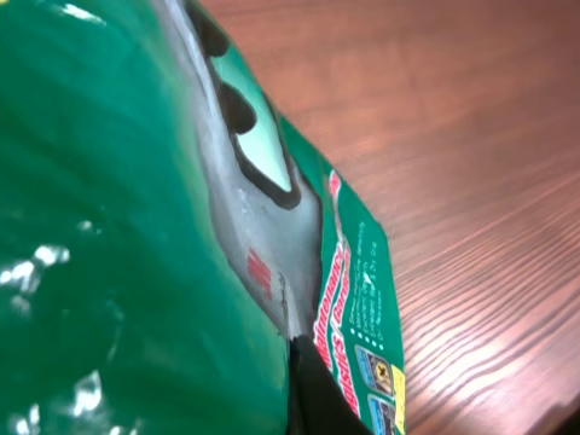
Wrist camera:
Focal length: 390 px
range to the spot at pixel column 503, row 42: 0.478 m
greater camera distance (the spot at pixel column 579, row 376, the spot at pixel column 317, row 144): The spot at pixel column 579, row 376
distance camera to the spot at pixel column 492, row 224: 0.419 m
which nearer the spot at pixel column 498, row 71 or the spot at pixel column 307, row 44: The spot at pixel column 307, row 44
